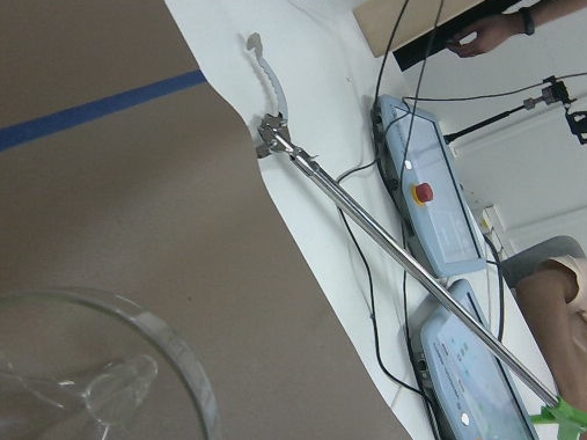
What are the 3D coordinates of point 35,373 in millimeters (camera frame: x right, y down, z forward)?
(-109, 65, 228)

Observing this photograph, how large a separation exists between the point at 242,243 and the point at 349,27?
2.071ft

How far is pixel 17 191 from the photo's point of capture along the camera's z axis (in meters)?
0.25

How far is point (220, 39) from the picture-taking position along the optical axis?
0.59 metres

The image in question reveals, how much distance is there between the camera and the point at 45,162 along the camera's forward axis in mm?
262

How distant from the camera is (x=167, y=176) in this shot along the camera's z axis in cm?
32.1

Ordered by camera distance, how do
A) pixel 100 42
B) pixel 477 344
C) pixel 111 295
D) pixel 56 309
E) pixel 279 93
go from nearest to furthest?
pixel 56 309
pixel 111 295
pixel 100 42
pixel 279 93
pixel 477 344

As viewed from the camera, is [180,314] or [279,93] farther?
[279,93]

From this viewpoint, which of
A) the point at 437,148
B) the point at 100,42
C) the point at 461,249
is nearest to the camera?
the point at 100,42

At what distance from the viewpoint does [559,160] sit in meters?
2.12

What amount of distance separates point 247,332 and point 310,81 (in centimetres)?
46.7

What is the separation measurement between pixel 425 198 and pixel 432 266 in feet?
0.32

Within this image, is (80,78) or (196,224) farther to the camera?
(196,224)

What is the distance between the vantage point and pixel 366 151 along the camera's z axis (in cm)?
78.2

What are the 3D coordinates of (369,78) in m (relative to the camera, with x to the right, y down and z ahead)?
(0.124, -0.231, 0.873)

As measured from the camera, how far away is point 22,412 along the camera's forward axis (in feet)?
0.72

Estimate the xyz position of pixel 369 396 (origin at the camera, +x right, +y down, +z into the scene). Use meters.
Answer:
(0.058, 0.133, 0.409)

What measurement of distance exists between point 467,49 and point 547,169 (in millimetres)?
1062

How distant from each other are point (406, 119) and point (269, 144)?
1.102ft

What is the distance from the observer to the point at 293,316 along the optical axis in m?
0.37

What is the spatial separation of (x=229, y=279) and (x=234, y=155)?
0.301ft

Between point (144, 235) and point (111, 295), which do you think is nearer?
point (111, 295)

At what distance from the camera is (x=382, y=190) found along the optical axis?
2.567ft
